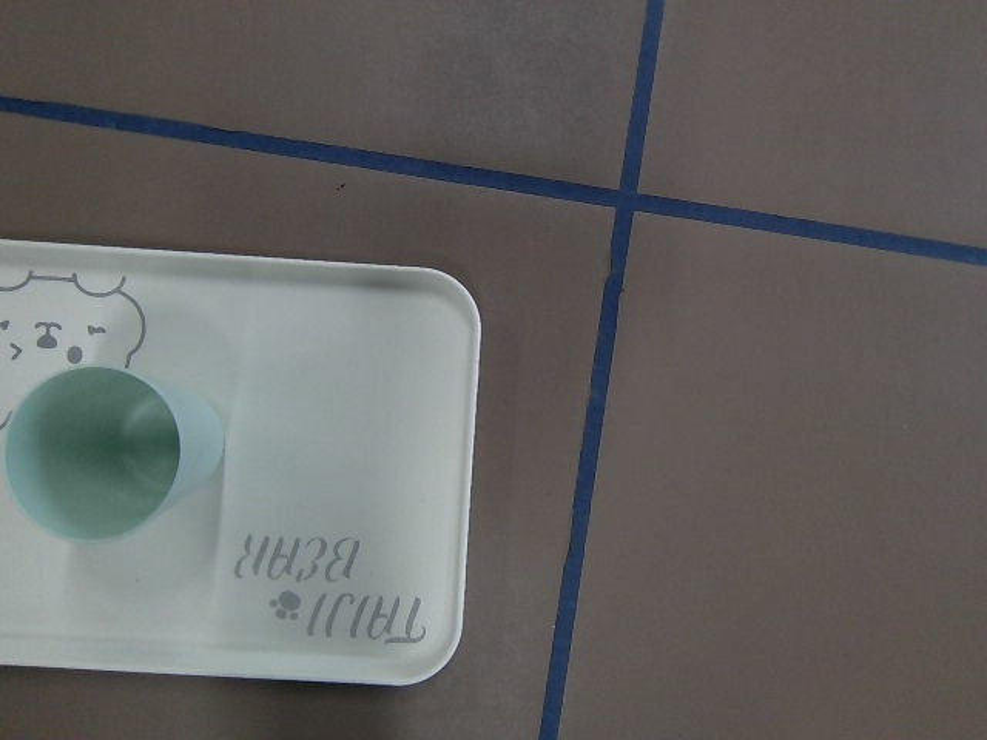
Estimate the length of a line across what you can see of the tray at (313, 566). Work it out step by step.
Physical span ≈ 22.3 cm
Opposite edges: (217, 674), (242, 257)
Span in pixels = √((242 - 217)² + (674 - 257)²) = 418 px
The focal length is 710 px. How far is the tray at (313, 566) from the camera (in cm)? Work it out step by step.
Distance = focal length × physical span / span in pixels = 710 × 22.3 / 418 = 37.9 cm
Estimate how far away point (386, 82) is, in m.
0.40
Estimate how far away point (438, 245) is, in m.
0.40
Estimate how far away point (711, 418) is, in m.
0.40
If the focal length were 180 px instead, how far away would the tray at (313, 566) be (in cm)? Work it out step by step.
Distance = focal length × physical span / span in pixels = 180 × 22.3 / 418 = 9.6 cm
